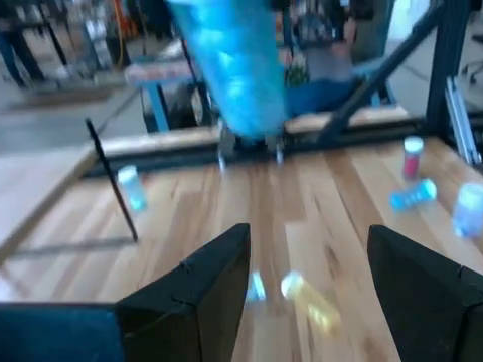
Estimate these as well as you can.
[request] keeping the gripper still, which horizontal direction in the frame should the white cap near column 415, row 144 go to line up with it?
1: left 2: right
[reply] 1: left
[request] Based on the image, should the gripper go left or right to retreat from the light blue bottle near column 421, row 194?
1: left 2: right
[reply] 1: left
[request] i'm wondering: would 60 cm forward leave the fingertips short of the light blue bottle near column 421, row 194?
1: Yes 2: No
[reply] 2: No
